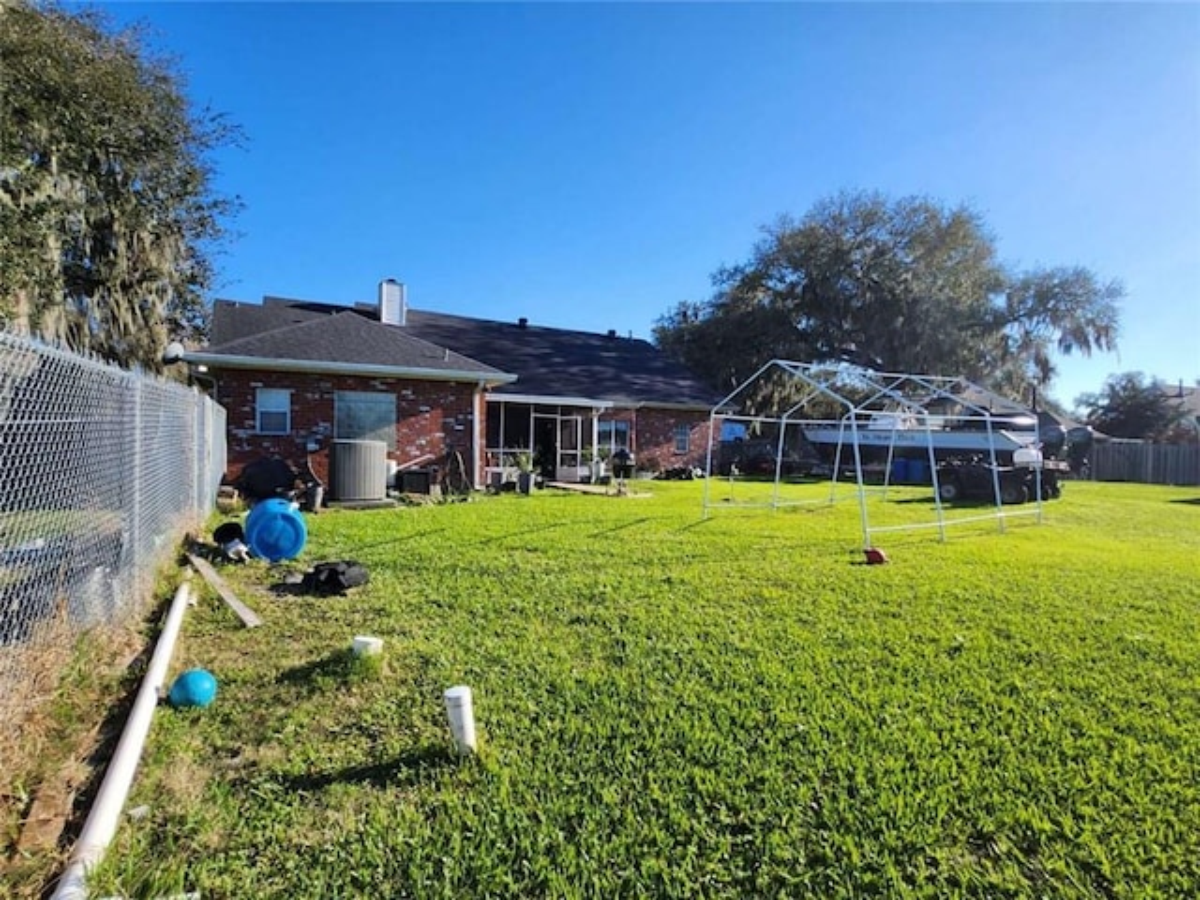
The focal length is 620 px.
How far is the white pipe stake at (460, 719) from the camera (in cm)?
268.7
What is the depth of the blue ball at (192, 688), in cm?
320.3
